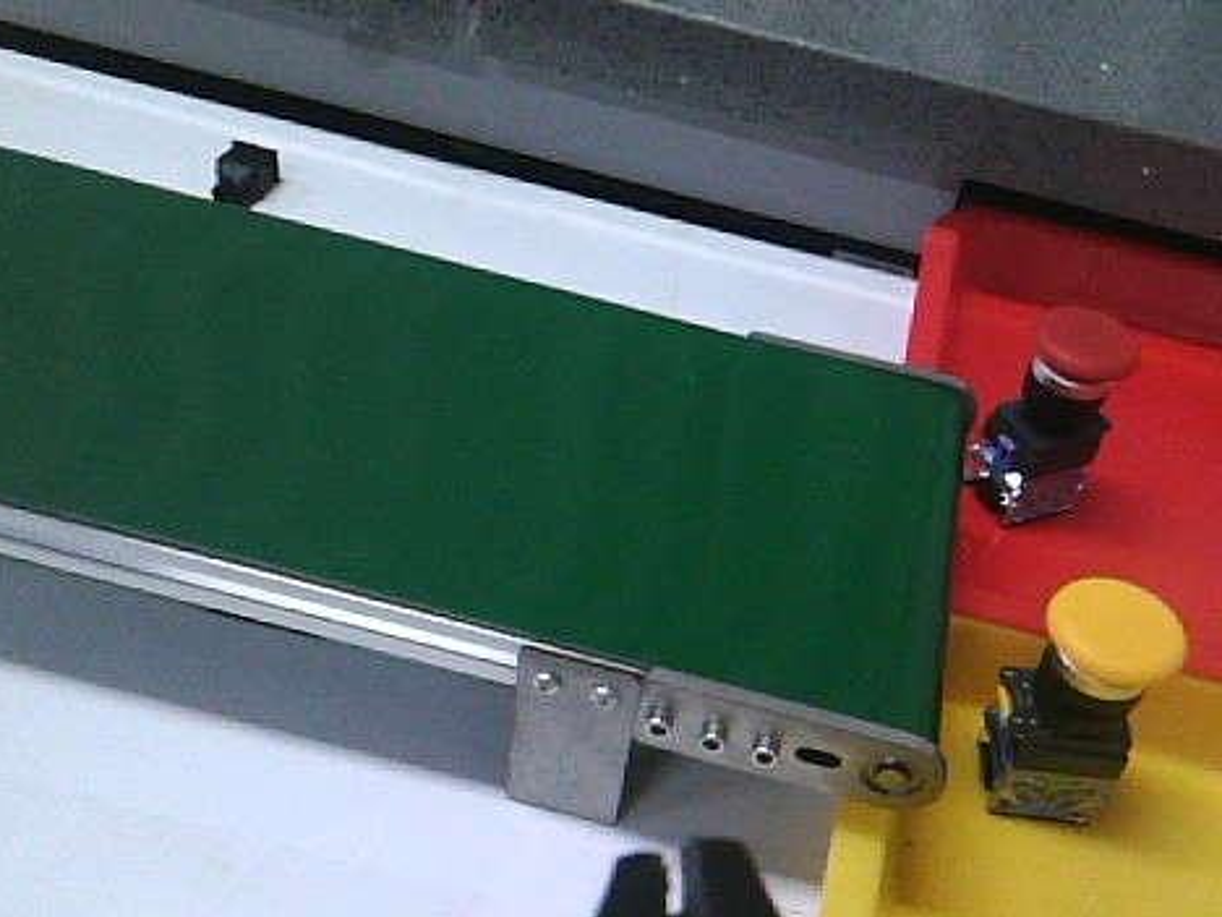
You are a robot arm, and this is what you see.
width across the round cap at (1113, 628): 37 millimetres
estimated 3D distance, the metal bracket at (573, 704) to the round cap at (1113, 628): 147 millimetres
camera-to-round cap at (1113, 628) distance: 349 millimetres
